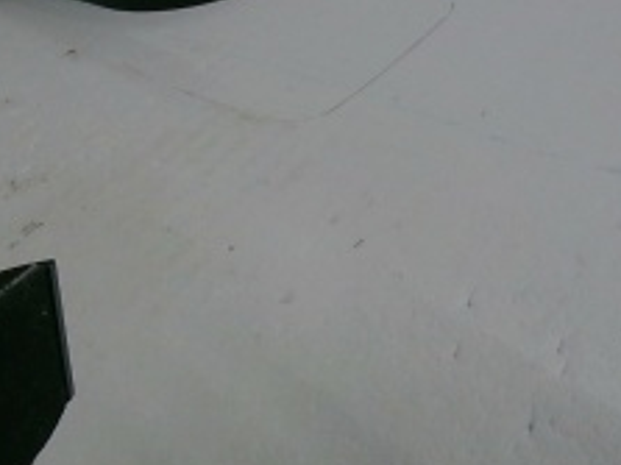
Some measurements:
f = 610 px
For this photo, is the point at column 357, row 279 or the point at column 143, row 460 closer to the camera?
The point at column 143, row 460
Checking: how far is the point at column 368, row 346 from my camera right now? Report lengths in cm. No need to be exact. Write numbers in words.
Eighteen centimetres
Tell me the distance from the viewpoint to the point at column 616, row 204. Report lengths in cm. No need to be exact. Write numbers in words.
Twenty-one centimetres
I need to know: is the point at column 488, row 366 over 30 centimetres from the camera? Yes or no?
No
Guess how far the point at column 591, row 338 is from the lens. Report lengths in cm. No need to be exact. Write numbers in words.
Seventeen centimetres
